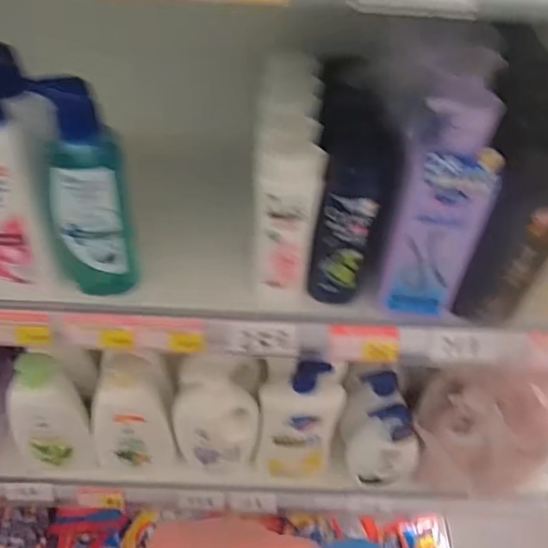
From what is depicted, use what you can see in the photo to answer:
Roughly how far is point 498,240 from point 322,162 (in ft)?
0.564

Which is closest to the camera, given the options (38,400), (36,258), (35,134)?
(35,134)

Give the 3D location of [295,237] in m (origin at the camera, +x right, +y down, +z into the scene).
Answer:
(0.021, -0.035, 0.526)

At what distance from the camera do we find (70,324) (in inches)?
22.21

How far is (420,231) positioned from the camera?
49.6 centimetres

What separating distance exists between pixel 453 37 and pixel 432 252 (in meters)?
0.188

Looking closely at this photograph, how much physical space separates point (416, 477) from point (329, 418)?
196mm

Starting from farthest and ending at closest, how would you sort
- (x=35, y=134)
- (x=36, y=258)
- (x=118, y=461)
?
(x=118, y=461) → (x=36, y=258) → (x=35, y=134)

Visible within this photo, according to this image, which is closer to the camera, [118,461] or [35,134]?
[35,134]

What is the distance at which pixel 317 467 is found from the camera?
860 millimetres

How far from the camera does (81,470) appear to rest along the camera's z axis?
851mm

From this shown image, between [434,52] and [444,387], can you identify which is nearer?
[434,52]

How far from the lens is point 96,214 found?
0.498 m

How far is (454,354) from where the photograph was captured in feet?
1.915

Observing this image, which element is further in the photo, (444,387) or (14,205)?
(444,387)

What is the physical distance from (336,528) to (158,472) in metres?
0.528

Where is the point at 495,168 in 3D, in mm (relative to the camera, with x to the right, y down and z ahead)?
(177, -84, 444)

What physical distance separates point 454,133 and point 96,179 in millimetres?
298

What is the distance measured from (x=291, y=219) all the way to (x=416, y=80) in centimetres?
16.5

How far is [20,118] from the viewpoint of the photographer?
445 mm

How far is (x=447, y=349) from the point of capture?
0.581 meters

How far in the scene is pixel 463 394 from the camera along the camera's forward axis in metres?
0.770

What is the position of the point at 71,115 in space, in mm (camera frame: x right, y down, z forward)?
(-161, -126, 443)
